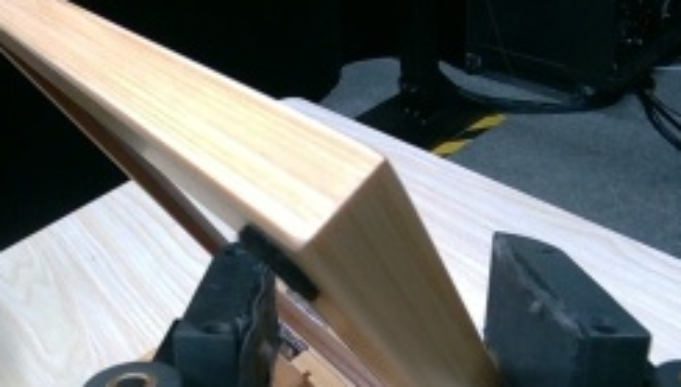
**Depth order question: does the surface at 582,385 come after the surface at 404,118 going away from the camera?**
No.

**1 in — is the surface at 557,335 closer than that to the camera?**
No.

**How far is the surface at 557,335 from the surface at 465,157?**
The segment joining the surface at 557,335 and the surface at 465,157 has a length of 62.1 in.

